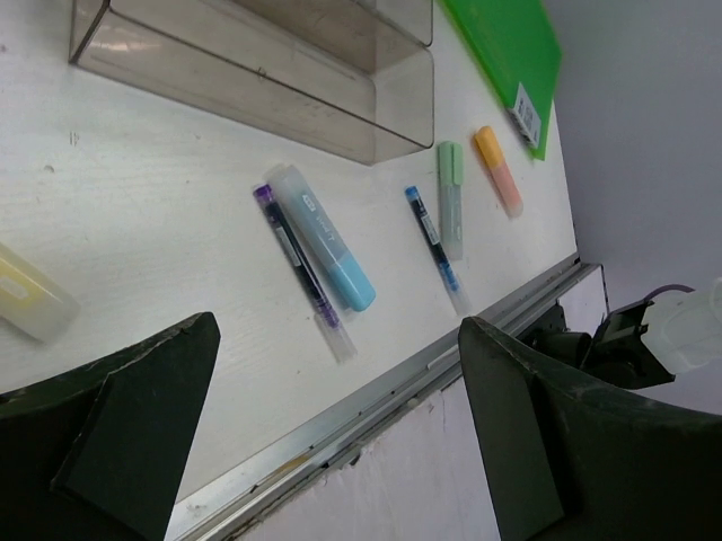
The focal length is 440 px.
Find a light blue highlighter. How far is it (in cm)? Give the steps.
Location: (291, 191)
Opposite edges: (277, 168), (366, 308)
Size in pixels = √((366 − 277)² + (308 − 168)²) = 166 px
Physical size ≈ 11.9 cm
Depth = focal length × physical size / size in pixels = 440 × 11.9 / 166 = 31.5 cm
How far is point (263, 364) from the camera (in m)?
0.289
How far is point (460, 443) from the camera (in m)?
0.437
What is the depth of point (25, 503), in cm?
6.7
